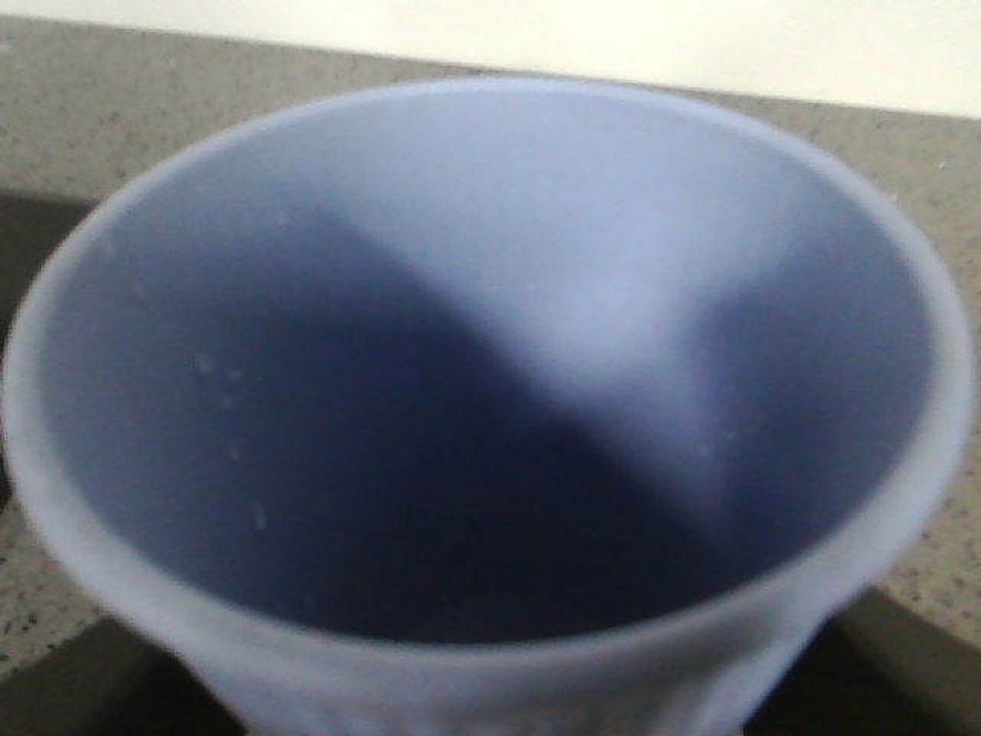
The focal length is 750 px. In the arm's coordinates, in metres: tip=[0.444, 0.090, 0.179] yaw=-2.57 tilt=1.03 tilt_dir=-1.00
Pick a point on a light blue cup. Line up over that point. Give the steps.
Light blue cup: pixel (475, 405)
Where the gripper would land: (501, 589)
Gap right in the image ≈ -0.003 m
Gap up in the image ≈ 0.015 m
Image right, in the arm's axes = (cos(yaw), sin(yaw)) = (cos(-2.57), sin(-2.57)) = (-0.841, -0.541)
Image up, in the arm's axes = (-sin(yaw), cos(yaw)) = (0.541, -0.841)
Move = gap right × image right + gap up × image up = -0.003 × (-0.841, -0.541) + 0.015 × (0.541, -0.841) = (0.011, -0.011) m
New position = tip + move = (0.444, 0.090) + (0.011, -0.011) = (0.455, 0.079) m
Distance to move = √(0.011² + (-0.011)²) = 0.016 m
Lined up to begin with (within 0.02 m)? 0.016 < 0.02, so yes
